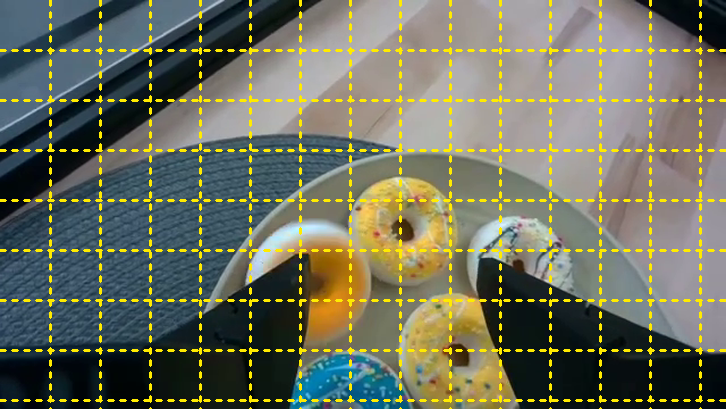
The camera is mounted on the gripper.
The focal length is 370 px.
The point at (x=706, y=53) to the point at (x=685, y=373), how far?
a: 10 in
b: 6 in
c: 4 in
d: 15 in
d
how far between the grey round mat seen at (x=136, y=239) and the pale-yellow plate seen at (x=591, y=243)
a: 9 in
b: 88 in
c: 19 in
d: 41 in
a
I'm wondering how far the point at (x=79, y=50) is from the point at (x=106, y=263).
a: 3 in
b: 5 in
b
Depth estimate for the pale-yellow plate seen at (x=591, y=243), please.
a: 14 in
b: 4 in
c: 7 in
c
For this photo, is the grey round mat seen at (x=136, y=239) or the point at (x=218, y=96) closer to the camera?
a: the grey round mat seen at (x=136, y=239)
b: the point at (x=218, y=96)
a
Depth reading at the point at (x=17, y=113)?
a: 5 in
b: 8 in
b
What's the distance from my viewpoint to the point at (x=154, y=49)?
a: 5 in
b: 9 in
b
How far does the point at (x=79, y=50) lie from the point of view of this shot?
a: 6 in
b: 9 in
b
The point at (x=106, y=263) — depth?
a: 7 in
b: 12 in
a
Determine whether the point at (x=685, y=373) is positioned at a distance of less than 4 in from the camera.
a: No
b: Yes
b
